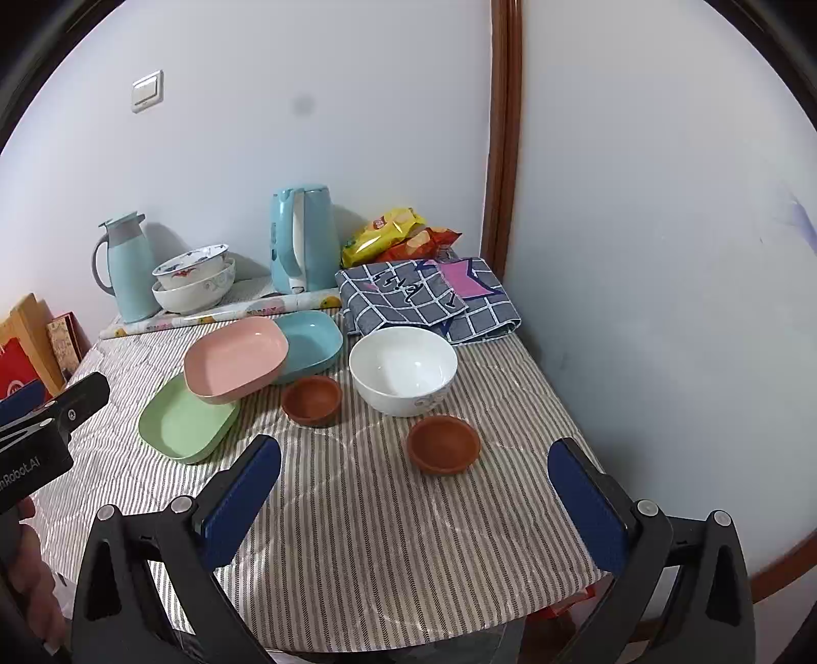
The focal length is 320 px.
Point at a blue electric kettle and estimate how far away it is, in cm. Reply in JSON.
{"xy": [305, 234], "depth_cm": 50.3}
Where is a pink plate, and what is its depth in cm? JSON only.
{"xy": [242, 356], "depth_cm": 37.9}
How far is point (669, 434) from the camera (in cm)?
30.6
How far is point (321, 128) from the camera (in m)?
0.516
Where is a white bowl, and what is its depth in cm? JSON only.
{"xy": [404, 370], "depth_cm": 39.4}
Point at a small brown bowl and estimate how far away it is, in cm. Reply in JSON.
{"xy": [443, 443], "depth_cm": 31.3}
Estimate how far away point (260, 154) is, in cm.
51.2
